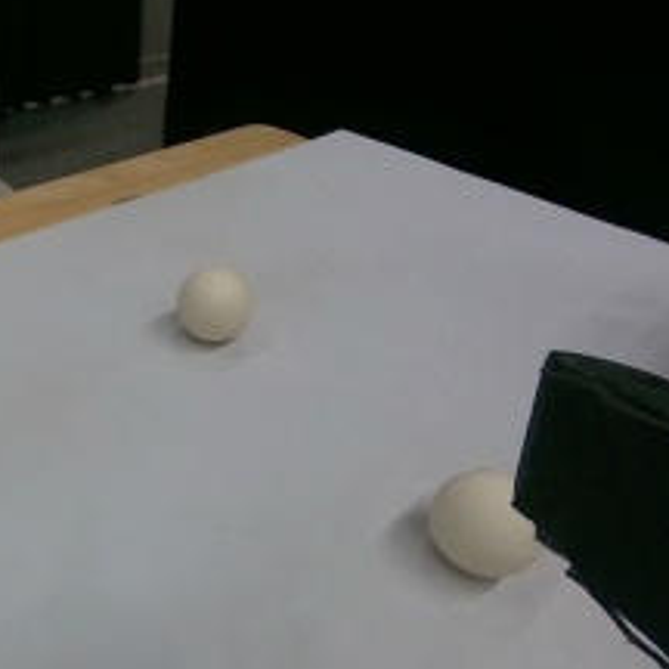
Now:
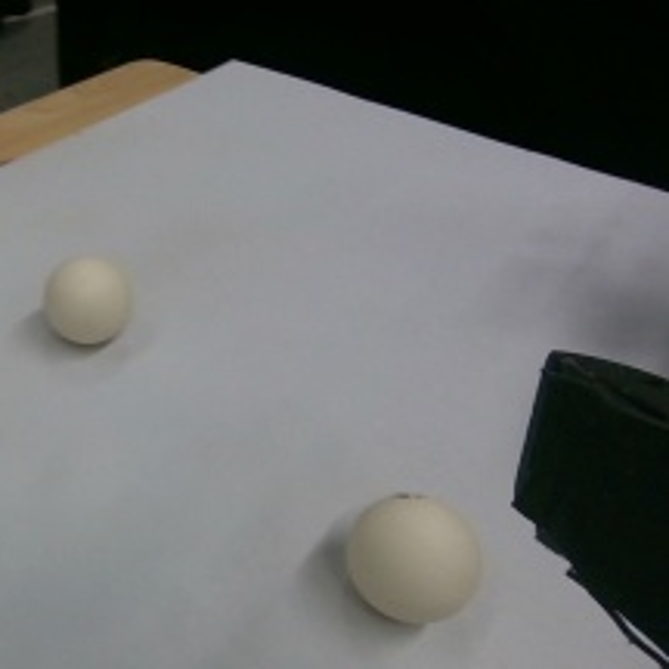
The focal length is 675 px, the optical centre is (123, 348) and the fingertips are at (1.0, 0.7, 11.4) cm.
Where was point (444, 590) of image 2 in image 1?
[516, 548]
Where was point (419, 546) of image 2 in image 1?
[494, 510]
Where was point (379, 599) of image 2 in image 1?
[458, 556]
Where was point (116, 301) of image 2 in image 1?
[240, 306]
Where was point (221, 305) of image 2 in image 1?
[327, 323]
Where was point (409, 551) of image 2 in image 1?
[485, 514]
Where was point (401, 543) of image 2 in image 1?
[478, 507]
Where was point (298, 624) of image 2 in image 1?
[386, 570]
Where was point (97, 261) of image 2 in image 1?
[226, 272]
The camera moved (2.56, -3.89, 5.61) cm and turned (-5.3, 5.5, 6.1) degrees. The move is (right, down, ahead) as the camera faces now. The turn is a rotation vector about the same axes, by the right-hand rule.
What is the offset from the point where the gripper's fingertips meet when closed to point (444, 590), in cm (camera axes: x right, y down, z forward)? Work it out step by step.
Same point in image 1: (516, 548)
Lens distortion: small
Without the rotation = (516, 548) rotated by (5.3, -5.5, -6.1) degrees = (441, 437)
Shift in y = 437 - 590 = -153 px
Pixels from centre = 437 - 348 = 89 px
Depth = (focal length * move down - pixels from centre * move ahead) / shift = (675 * (-3.89) - 89 * 5.61) / (-153) = (-2625.75 - 499.29) / (-153) = -3125.04 / (-153) = 20.4 cm
Right of the camera = (x - centre x) * depth / focal length = (444 - 123) * 20.4 / 675 = 9.7 cm
Down from the camera = (y - centre y) * depth / focal length = (590 - 348) * 20.4 / 675 = 7.3 cm
From the fingertips = (right, down, depth) - fingertips = (9.7, 7.3, 20.4) - (1.0, 0.7, 11.4) = (8.7, 6.6, 9.0) cm
If I closed now, would that point be between the fingertips? no
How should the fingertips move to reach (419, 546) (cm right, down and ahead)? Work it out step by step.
Same point in image 1: (494, 510)
Lens distortion: small
Without the rotation = (494, 510) rotated by (5.3, -5.5, -6.1) degrees = (420, 405)
Shift in y = 405 - 546 = -141 px
Pixels from centre = 405 - 348 = 57 px
Depth = (focal length * move down - pixels from centre * move ahead) / shift = (675 * (-3.89) - 57 * 5.61) / (-141) = (-2625.75 - 319.77) / (-141) = -2945.52 / (-141) = 20.9 cm
Right of the camera = (x - centre x) * depth / focal length = (419 - 123) * 20.9 / 675 = 9.2 cm
Down from the camera = (y - centre y) * depth / focal length = (546 - 348) * 20.9 / 675 = 6.1 cm
From the fingertips = (right, down, depth) - fingertips = (9.2, 6.1, 20.9) - (1.0, 0.7, 11.4) = (8.2, 5.4, 9.5) cm
If I closed now, would that point be between the fingertips? no
